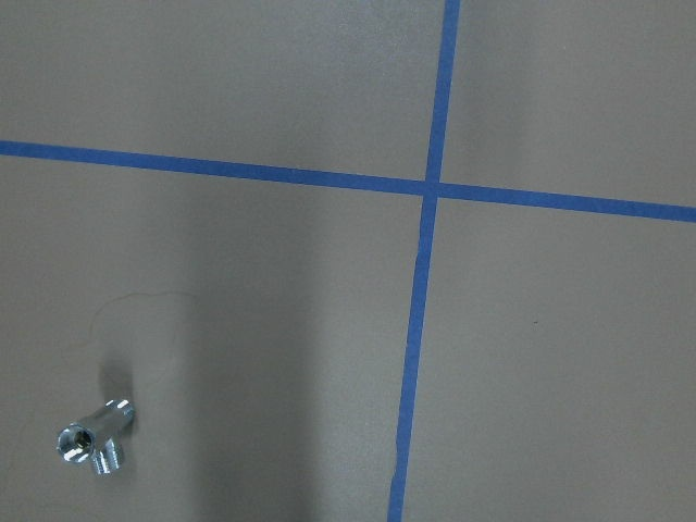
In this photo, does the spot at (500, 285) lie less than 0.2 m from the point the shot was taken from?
No.
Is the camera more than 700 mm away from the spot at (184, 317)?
No.
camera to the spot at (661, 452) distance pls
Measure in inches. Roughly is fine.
I'd say 14 in.
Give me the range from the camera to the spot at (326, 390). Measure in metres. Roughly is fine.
Close to 0.36 m.
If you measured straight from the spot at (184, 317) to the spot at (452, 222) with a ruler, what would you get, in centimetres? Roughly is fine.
I'd say 20 cm.
